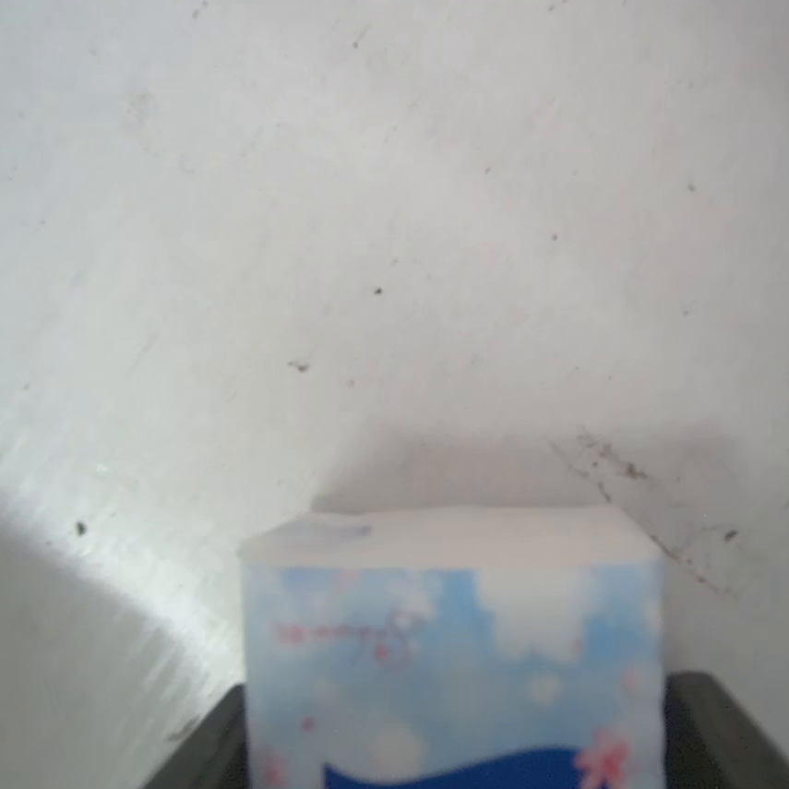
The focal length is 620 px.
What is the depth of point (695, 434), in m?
0.097
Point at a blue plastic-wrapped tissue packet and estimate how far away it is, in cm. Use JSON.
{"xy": [380, 754], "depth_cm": 6.6}
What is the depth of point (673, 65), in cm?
9.9
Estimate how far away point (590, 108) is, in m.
0.099
